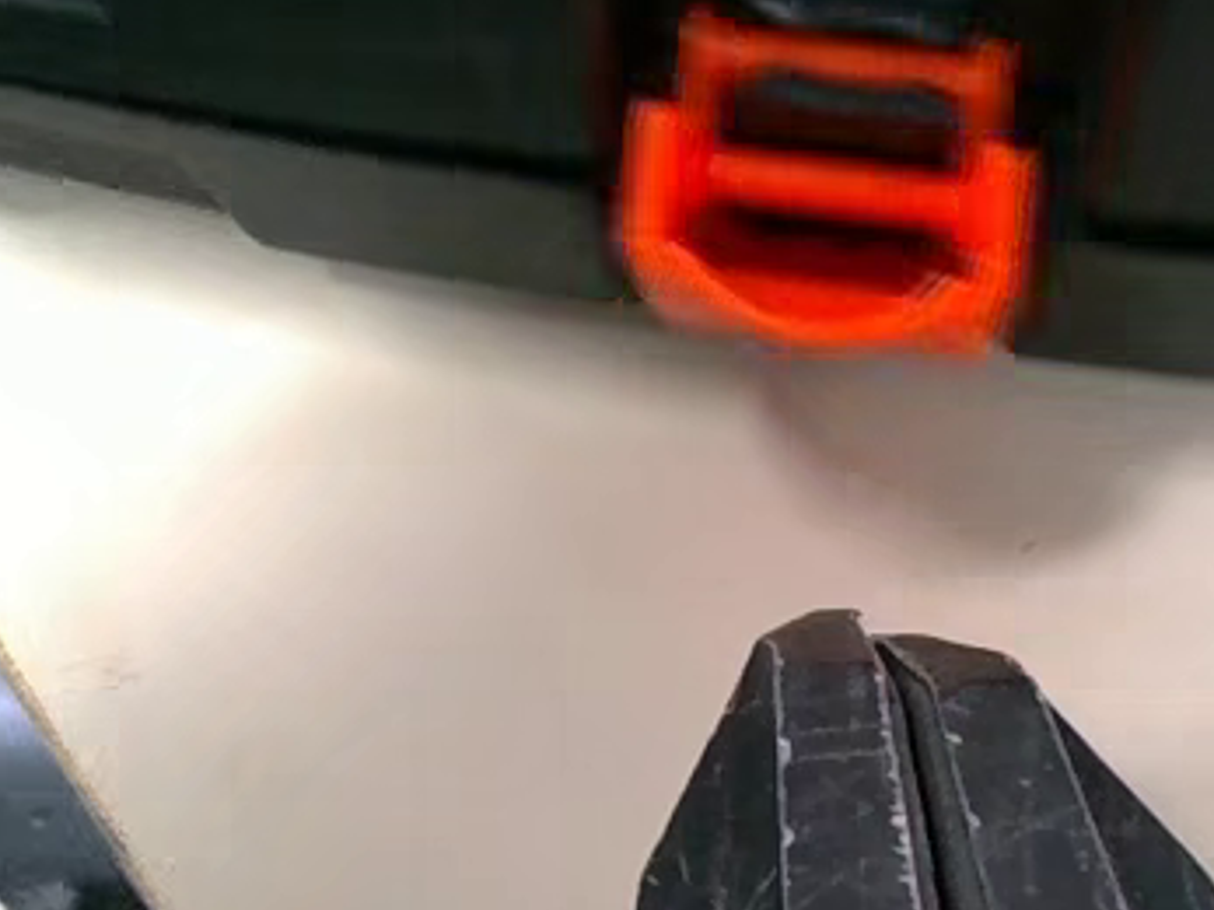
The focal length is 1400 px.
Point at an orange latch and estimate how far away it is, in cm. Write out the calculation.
Location: (827, 215)
Endpoints: (623, 167), (1030, 211)
Size in the image = sqrt((1030 - 623)^2 + (211 - 167)^2) = 409 px
True size ≈ 3.0 cm
Distance = focal length * true size / size in the image = 1400 * 3.0 / 409 = 10.3 cm
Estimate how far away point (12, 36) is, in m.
0.114
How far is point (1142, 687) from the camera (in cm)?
12.6
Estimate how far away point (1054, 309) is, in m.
0.119
